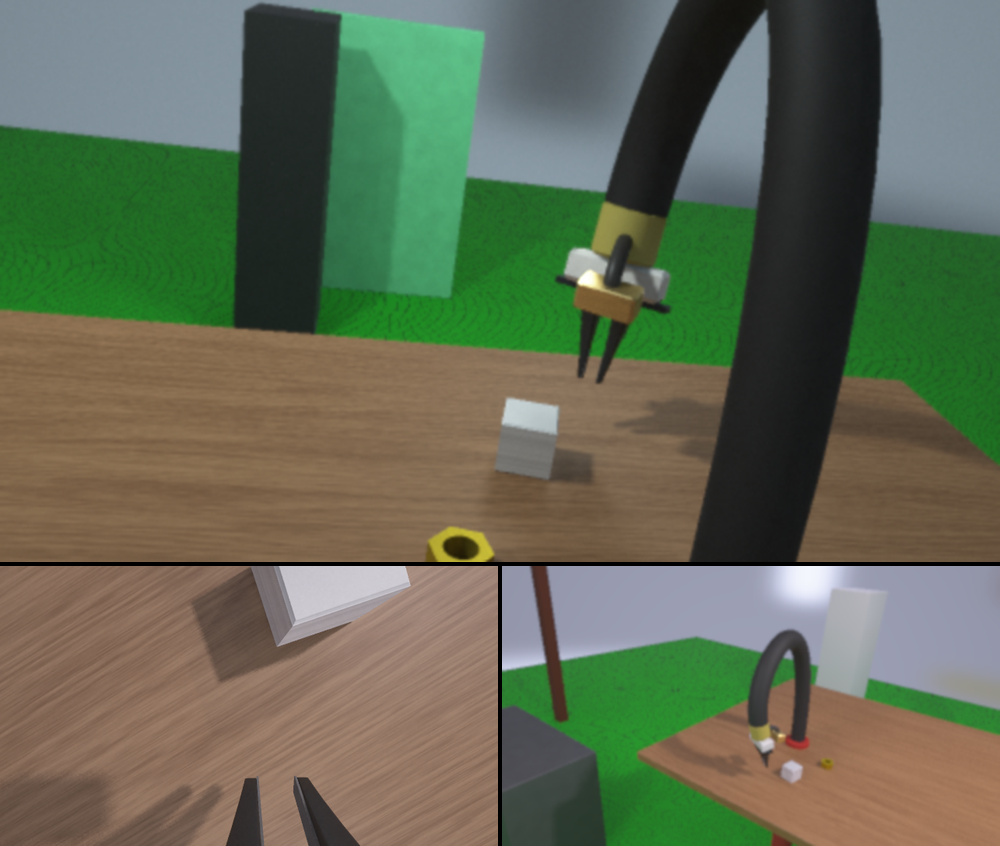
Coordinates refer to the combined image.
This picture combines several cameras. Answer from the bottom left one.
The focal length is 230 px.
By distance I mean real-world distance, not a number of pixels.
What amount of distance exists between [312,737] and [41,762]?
15.1cm

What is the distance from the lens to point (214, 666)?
12.4 cm

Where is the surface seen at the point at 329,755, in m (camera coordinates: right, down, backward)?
(0.045, 0.028, -0.129)

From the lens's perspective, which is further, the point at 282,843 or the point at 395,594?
the point at 282,843

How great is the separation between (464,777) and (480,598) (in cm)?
9.9

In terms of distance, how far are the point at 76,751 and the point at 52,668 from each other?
47 millimetres

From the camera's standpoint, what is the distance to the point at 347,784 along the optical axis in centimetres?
13.0

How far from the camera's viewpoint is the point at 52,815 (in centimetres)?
12.9

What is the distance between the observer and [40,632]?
121 mm

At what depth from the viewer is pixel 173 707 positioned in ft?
0.410

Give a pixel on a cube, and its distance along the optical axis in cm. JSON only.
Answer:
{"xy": [323, 595], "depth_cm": 7.9}

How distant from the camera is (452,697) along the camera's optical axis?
12.7cm

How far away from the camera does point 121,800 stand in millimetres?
129

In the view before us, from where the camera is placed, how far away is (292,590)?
3.10 inches

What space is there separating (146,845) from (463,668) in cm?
20.3

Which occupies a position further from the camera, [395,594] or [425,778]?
[425,778]

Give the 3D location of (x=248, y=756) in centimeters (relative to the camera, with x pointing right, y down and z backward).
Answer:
(0.0, 2.8, -12.8)
